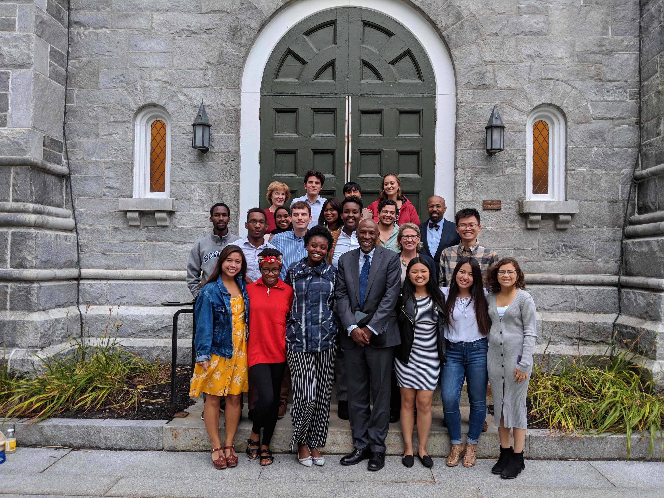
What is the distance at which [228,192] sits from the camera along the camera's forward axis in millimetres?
6406

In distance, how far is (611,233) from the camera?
6250mm

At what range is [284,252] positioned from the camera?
4715 millimetres

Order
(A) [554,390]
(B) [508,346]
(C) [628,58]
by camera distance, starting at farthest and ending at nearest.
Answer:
(C) [628,58], (A) [554,390], (B) [508,346]

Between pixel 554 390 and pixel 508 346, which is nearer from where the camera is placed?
pixel 508 346

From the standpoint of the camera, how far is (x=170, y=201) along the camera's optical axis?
626 cm

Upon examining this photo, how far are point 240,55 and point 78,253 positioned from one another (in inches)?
132

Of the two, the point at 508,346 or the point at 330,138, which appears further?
the point at 330,138

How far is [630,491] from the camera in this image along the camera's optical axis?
3.70 metres

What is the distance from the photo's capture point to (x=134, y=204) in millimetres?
6266

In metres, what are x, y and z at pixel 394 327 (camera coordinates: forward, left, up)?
(4.07, -0.52, -0.65)

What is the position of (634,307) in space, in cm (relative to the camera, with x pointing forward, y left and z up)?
(580, -357, -69)

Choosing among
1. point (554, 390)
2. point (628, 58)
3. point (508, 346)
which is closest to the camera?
point (508, 346)

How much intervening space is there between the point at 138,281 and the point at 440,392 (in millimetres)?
3990

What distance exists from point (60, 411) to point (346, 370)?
9.28ft

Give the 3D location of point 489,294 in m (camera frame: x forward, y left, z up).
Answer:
(4.20, -1.35, -0.39)

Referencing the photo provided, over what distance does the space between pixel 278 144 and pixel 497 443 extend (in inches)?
173

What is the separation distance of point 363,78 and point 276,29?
1357 millimetres

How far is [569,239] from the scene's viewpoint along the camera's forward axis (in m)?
6.25

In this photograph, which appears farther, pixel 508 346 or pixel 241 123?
pixel 241 123

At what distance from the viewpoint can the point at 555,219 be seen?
6242 mm

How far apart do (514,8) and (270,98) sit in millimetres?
3360

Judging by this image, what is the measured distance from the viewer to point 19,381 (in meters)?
4.89
